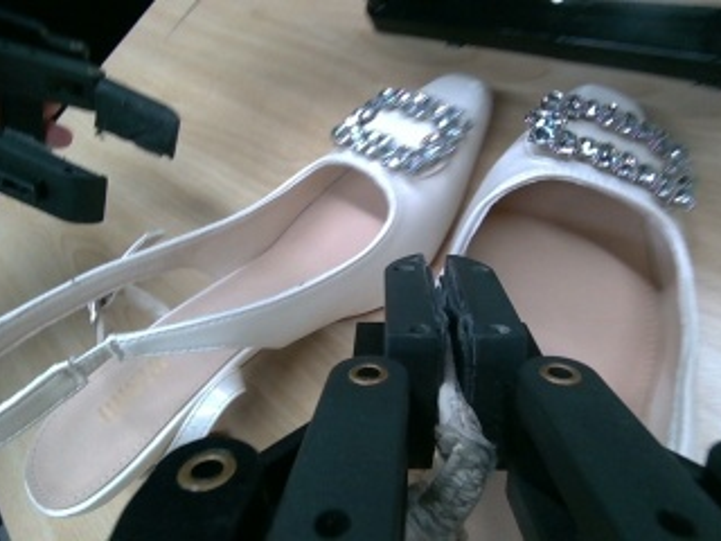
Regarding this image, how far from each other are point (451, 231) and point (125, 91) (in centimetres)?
16.5

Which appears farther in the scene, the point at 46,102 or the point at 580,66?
the point at 46,102

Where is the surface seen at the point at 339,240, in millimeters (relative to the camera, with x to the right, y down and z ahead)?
(-10, -14, 232)

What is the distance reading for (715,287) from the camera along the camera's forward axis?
0.158 metres

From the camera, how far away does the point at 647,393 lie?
0.506 feet

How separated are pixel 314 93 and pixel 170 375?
18.6 centimetres

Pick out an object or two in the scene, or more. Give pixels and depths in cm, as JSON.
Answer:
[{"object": "rhinestone buckle", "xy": [611, 145], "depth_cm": 15.8}]

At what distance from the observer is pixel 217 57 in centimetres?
38.3

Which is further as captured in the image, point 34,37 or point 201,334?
point 34,37

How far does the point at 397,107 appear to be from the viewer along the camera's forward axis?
21.0 cm

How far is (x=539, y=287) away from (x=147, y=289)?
228 millimetres

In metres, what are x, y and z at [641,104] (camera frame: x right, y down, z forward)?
(0.118, -0.070, 0.198)

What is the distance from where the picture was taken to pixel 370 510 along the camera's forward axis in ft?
0.159

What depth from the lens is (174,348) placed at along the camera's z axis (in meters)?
0.163

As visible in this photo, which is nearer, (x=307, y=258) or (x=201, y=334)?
(x=201, y=334)

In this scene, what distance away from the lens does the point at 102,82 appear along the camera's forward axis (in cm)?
23.4

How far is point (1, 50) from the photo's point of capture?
0.726ft

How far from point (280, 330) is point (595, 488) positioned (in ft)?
0.485
